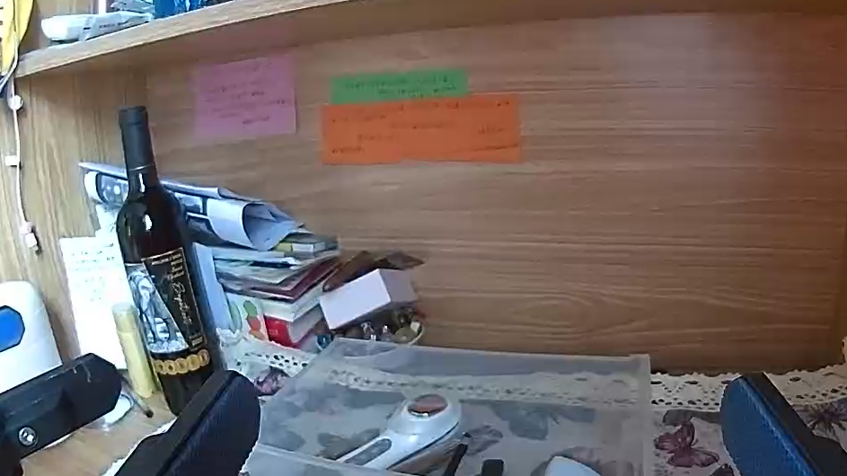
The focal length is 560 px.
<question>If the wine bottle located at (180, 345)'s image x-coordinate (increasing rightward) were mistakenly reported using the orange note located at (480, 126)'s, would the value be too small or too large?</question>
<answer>too large</answer>
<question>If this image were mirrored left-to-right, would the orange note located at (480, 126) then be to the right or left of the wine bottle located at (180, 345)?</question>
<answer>left</answer>
